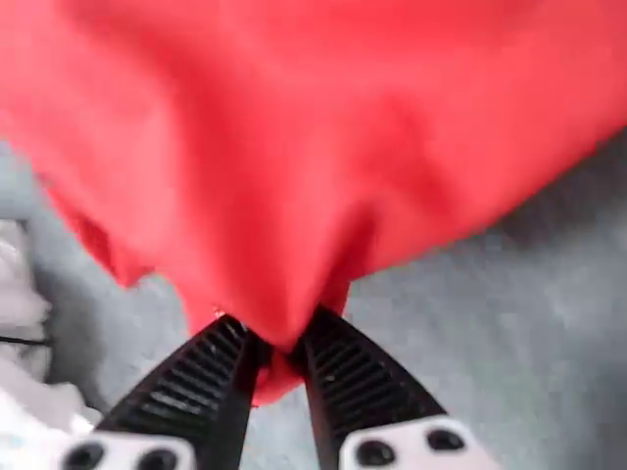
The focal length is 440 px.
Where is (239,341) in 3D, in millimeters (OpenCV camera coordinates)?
(-15, 27, 108)

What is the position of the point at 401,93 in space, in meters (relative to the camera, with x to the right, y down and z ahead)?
(0.026, -0.037, 0.120)

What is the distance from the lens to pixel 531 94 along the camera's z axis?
0.110 meters

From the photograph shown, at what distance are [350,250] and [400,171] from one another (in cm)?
2.4

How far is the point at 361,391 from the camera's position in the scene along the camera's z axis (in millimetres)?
89

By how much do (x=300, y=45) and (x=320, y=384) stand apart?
93 millimetres

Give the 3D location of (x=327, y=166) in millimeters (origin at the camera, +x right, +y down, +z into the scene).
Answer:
(7, -18, 122)

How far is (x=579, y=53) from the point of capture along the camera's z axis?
108mm

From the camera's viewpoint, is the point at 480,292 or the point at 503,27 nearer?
the point at 503,27

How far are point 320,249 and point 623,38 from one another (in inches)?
3.51

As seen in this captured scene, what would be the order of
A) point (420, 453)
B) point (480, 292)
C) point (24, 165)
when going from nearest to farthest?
point (420, 453) → point (480, 292) → point (24, 165)

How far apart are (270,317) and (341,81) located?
2.68 inches

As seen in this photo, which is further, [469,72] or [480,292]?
[480,292]

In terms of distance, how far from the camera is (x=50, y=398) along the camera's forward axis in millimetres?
192

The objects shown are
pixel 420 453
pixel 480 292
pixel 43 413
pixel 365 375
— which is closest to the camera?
pixel 420 453

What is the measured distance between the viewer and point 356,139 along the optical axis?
4.76 inches

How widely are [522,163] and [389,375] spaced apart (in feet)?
0.203

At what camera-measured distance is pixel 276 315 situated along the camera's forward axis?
11.8 cm

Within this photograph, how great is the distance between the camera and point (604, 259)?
0.411ft

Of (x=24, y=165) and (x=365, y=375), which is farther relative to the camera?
(x=24, y=165)

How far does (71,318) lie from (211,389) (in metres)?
0.159

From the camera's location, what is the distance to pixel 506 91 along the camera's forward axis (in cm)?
11.2

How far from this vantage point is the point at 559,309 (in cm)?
13.1
